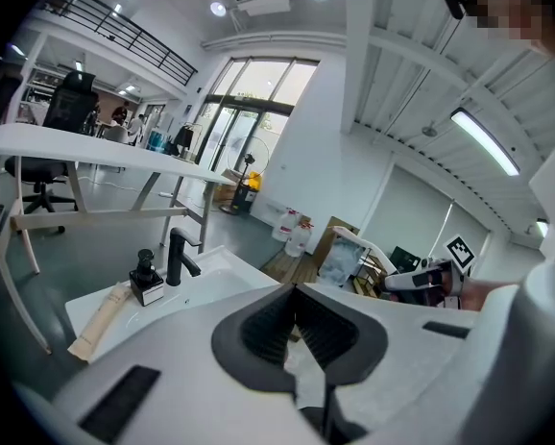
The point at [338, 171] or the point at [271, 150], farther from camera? The point at [271, 150]
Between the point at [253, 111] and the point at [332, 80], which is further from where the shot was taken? The point at [253, 111]
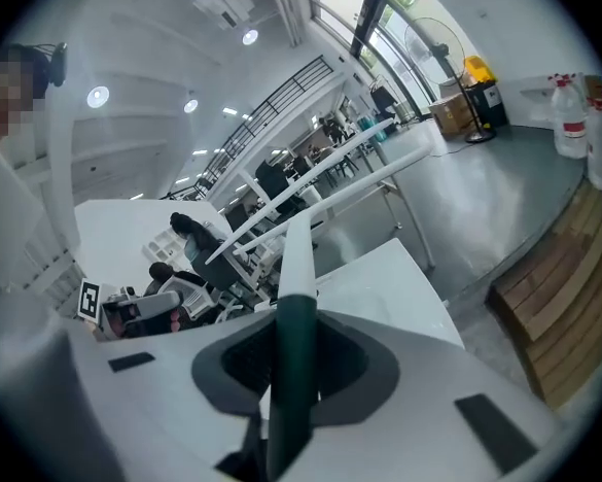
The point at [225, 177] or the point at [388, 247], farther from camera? The point at [225, 177]
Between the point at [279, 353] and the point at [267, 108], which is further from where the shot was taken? The point at [267, 108]
